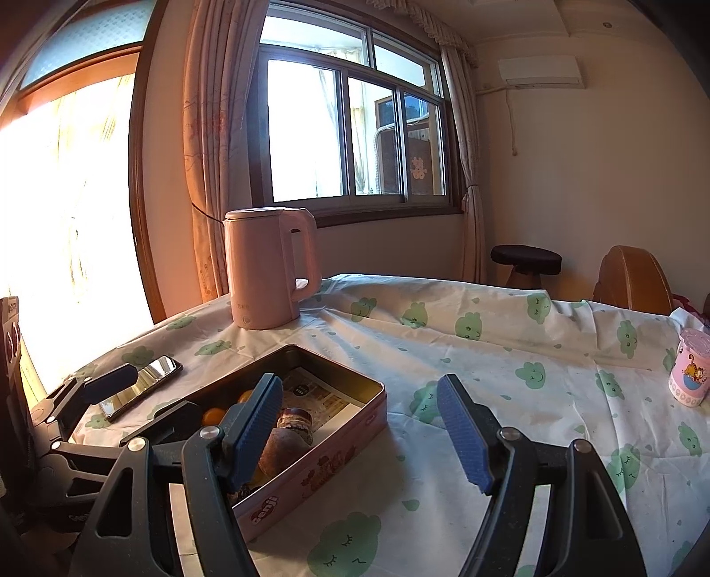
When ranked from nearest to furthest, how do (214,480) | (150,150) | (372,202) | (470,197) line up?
1. (214,480)
2. (150,150)
3. (372,202)
4. (470,197)

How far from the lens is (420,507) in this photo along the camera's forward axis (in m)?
0.166

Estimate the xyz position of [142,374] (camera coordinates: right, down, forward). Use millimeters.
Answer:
(-344, 110, 324)

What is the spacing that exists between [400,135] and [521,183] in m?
1.217

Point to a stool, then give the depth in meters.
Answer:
(526, 260), 1.702 meters

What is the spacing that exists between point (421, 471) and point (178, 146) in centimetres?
123.2

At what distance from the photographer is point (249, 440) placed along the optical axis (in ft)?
0.259

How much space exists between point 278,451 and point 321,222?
1.310m

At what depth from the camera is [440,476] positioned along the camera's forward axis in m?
0.191

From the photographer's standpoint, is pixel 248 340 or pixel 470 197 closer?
pixel 248 340

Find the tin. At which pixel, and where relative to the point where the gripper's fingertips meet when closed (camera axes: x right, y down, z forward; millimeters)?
(311, 466), offset (-36, 84, 48)

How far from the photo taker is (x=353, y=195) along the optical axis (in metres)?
1.521

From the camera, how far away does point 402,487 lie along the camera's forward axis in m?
0.186

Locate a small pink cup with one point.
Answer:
(690, 371)

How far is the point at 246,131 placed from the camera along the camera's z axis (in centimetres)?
95.4

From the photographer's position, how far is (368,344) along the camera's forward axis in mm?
403

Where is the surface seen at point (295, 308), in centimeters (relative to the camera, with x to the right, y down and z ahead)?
(-12.1, 0.5, 51.9)

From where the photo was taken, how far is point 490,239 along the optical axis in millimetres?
2323

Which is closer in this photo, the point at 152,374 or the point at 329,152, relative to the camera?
the point at 152,374

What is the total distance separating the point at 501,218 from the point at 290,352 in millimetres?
2537
